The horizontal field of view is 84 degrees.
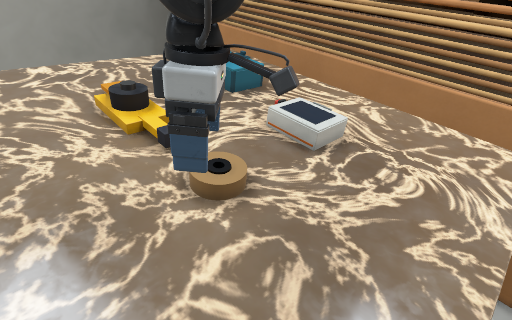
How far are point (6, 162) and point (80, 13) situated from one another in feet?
10.205

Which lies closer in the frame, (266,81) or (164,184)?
(164,184)

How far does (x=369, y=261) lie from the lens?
420 millimetres

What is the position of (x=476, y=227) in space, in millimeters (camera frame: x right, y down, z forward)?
(391, 120, 505)

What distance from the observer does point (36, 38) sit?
9.049 feet

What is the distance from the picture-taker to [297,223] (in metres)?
0.470

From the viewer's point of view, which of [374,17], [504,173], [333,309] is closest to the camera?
[333,309]

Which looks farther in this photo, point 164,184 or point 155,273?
point 164,184

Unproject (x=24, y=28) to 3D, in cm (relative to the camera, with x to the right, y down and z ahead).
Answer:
(-216.4, -122.9, 266.5)

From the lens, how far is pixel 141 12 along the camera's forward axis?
3303mm

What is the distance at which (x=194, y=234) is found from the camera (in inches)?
16.93

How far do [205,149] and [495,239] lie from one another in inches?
20.28

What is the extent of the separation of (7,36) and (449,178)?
3.548 m

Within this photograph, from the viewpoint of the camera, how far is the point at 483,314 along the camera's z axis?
36.7 cm

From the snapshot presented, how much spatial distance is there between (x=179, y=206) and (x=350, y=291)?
28.8 cm

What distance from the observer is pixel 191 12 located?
0.249 metres

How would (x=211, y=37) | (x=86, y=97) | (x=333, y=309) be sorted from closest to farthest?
1. (x=211, y=37)
2. (x=333, y=309)
3. (x=86, y=97)

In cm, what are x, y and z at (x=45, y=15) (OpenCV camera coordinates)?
(-201.3, -138.2, 272.7)

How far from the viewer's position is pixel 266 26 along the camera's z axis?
1.710 metres

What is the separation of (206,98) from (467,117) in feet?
3.932

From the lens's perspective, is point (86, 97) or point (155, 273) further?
point (86, 97)

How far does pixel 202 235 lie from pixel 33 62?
3379 mm

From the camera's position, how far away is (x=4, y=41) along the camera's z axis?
2611mm
